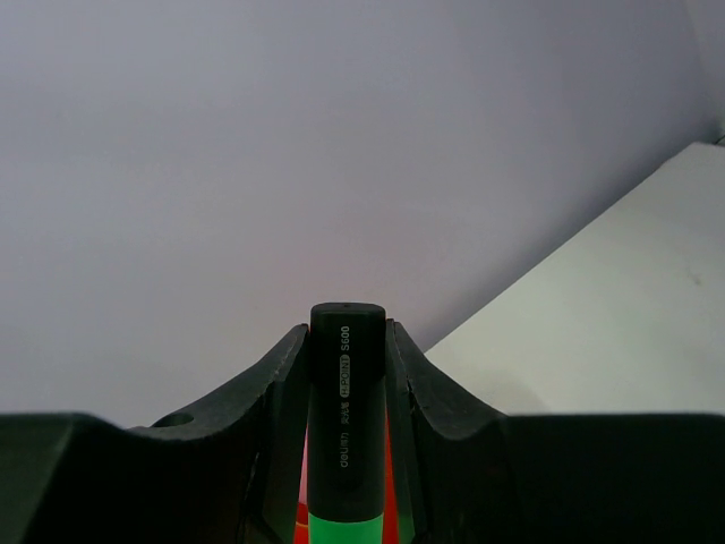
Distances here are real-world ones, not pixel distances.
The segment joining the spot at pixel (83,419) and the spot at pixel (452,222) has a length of 41.9 centimeters.
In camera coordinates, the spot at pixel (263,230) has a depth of 40.0 centimeters.
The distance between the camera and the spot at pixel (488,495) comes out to 3.4 centimeters.
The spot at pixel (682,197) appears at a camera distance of 38.9 centimeters.
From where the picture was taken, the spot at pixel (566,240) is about 46.6 centimeters away.
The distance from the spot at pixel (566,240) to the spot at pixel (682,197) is 10.7 centimeters.
